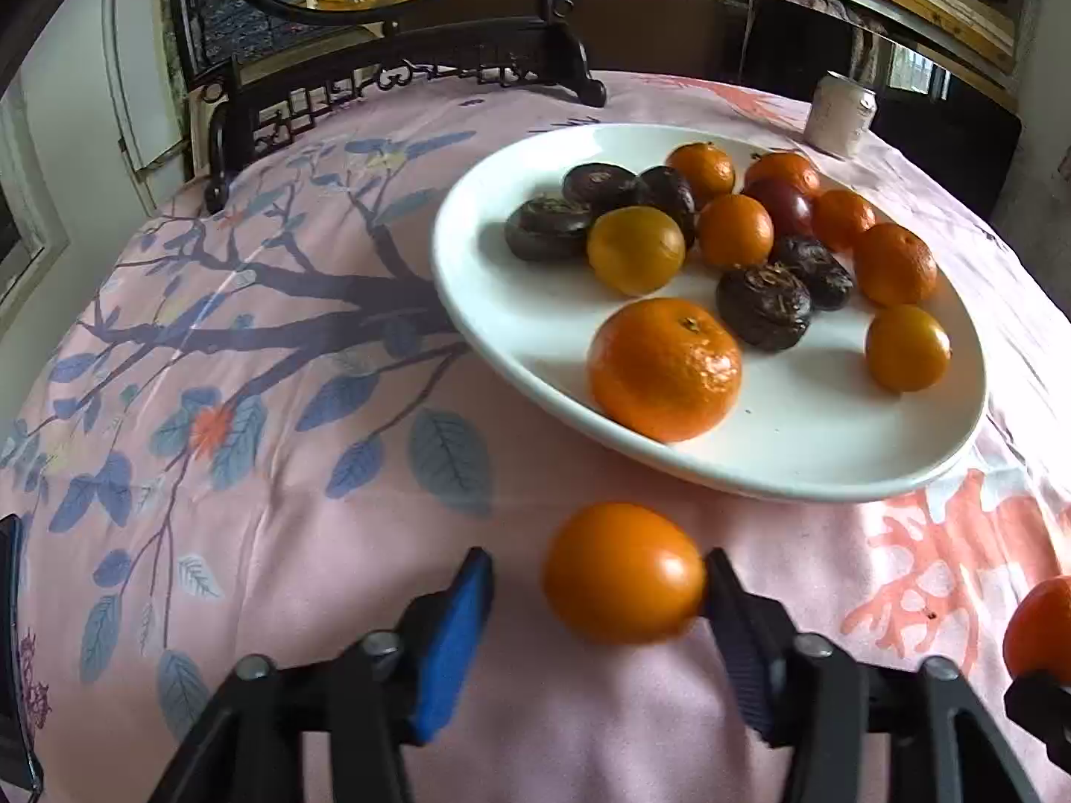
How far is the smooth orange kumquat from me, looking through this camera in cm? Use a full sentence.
The smooth orange kumquat sits 9.7 centimetres from the camera.
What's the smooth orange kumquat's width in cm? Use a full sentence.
Side to side, the width of the smooth orange kumquat is about 3.9 centimetres.
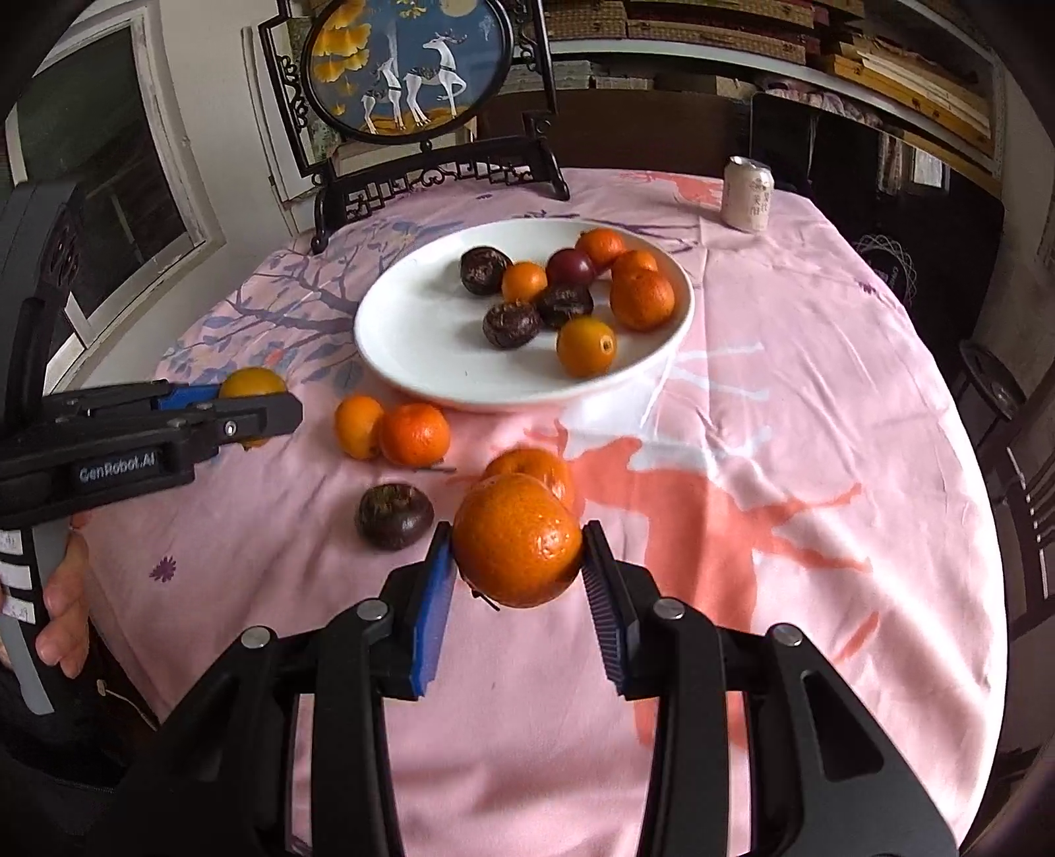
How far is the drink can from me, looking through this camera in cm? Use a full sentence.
The drink can sits 36.5 centimetres from the camera.
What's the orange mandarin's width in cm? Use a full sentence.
Side to side, the width of the orange mandarin is about 3.7 centimetres.
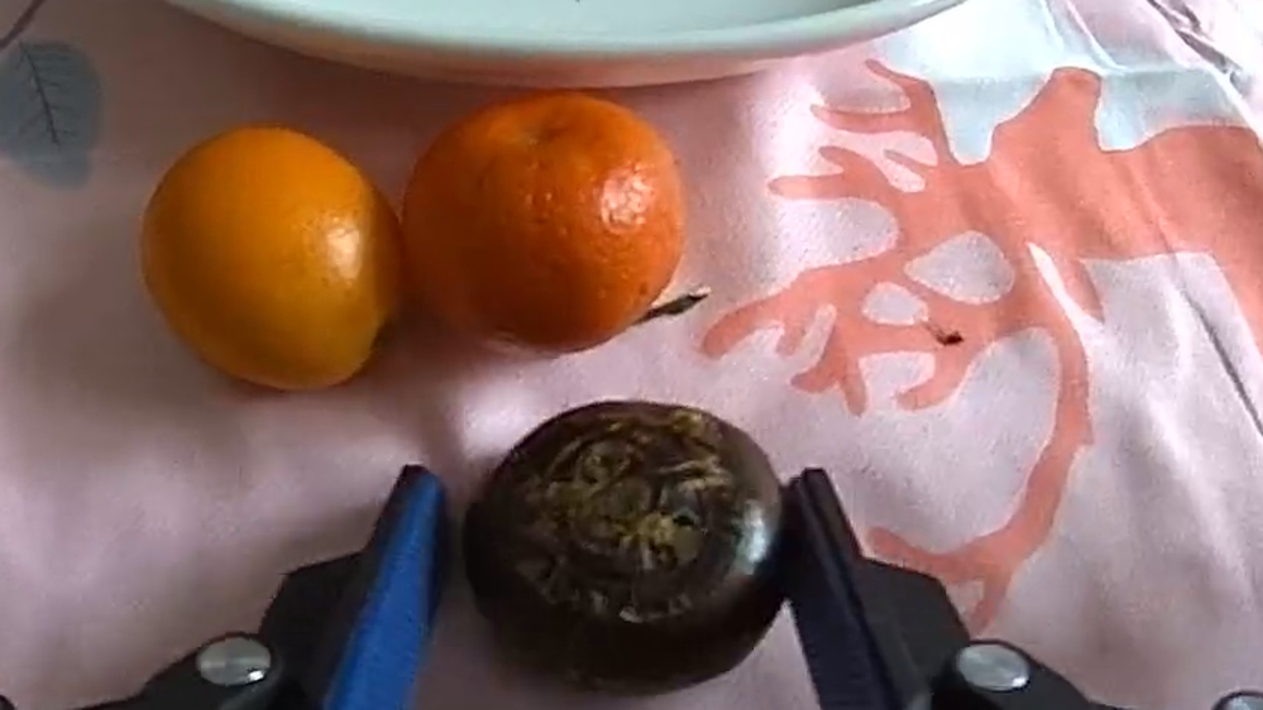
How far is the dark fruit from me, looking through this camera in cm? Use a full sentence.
The dark fruit sits 10.3 centimetres from the camera.
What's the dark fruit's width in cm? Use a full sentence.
Side to side, the width of the dark fruit is about 3.9 centimetres.
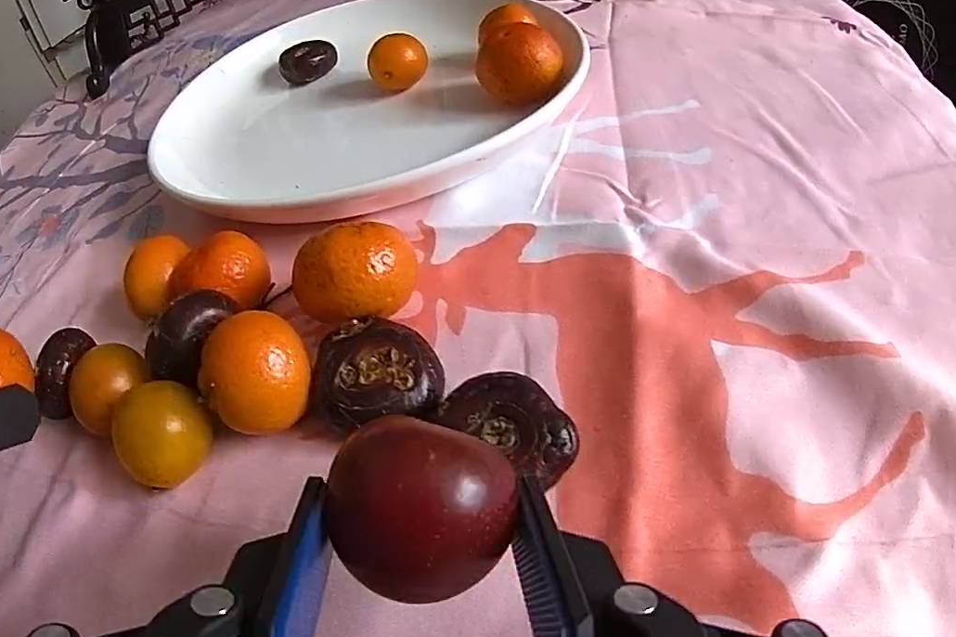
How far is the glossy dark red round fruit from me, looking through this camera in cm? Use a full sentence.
The glossy dark red round fruit sits 9.9 centimetres from the camera.
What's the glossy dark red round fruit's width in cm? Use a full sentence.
Side to side, the width of the glossy dark red round fruit is about 3.7 centimetres.
